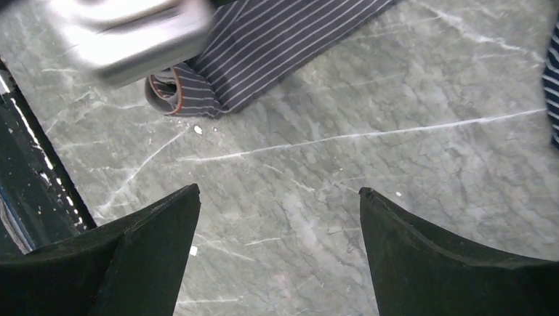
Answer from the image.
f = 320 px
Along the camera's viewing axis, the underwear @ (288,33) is 0.241 m out.
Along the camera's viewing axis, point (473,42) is 0.224 m out.
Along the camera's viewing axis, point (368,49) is 0.239 m out.
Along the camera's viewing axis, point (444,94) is 0.231 m out.
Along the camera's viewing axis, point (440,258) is 0.068 m out.
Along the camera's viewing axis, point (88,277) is 0.071 m out.
